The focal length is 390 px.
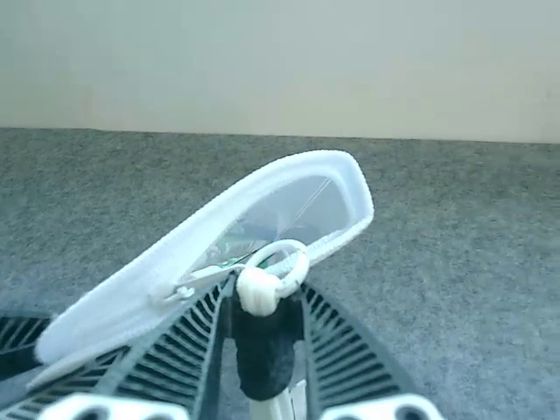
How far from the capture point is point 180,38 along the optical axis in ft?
1.396

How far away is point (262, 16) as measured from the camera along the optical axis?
403 millimetres

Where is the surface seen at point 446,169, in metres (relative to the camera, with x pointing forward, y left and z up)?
(0.437, -0.173, 0.045)

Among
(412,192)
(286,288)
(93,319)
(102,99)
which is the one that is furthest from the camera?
(102,99)

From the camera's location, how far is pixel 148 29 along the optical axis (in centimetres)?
42.2

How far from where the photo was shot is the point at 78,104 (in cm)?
49.6

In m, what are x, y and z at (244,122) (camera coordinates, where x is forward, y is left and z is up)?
(0.491, 0.057, 0.109)

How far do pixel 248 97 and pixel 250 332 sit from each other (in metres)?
0.390

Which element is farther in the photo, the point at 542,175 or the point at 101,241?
the point at 542,175

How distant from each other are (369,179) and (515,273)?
165 millimetres

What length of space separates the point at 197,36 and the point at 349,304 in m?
0.318

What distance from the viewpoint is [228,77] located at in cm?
45.2

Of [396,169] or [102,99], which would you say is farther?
[102,99]

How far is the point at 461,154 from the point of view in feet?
1.494

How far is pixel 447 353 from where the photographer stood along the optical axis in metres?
0.287

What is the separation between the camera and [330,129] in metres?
0.487

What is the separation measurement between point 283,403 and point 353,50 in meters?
0.380

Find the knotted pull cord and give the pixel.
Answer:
(262, 289)
